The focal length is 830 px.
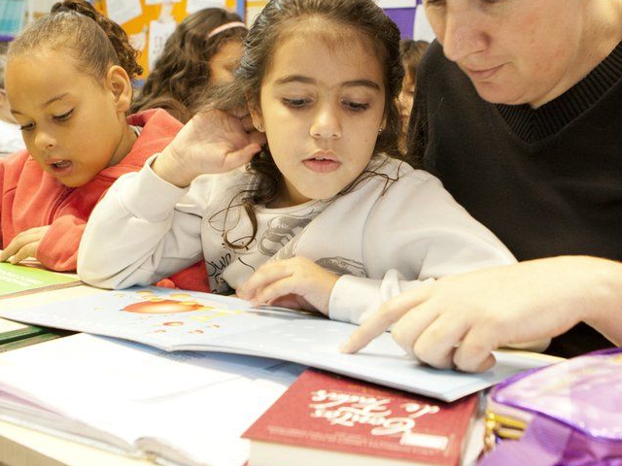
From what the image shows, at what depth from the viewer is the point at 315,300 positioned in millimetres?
982

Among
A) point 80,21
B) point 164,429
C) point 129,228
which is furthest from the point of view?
point 80,21

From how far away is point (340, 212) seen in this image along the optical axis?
1117mm

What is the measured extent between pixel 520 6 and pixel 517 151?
0.24 meters

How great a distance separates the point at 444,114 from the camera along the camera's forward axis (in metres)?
1.24

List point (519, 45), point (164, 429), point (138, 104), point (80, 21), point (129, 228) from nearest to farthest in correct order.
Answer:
point (164, 429)
point (519, 45)
point (129, 228)
point (80, 21)
point (138, 104)

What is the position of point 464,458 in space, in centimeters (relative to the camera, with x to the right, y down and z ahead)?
(10, 15, 57)

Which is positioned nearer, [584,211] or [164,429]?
[164,429]

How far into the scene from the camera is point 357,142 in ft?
3.55

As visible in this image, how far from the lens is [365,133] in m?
1.10

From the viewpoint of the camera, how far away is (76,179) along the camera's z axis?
1.48m

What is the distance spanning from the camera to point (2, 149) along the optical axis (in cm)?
331

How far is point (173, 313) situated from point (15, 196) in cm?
78

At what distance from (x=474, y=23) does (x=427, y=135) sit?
1.21ft

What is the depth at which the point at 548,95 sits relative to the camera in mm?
1058

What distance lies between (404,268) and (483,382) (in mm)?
422

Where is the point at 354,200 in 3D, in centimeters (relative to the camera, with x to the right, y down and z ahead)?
(6, -4, 113)

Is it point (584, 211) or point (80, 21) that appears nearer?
point (584, 211)

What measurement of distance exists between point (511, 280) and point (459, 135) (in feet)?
1.81

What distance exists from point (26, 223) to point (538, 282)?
1127mm

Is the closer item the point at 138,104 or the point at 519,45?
the point at 519,45

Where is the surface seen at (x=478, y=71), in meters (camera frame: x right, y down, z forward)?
(0.20, -0.20, 0.99)

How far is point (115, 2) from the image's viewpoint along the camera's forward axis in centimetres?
558
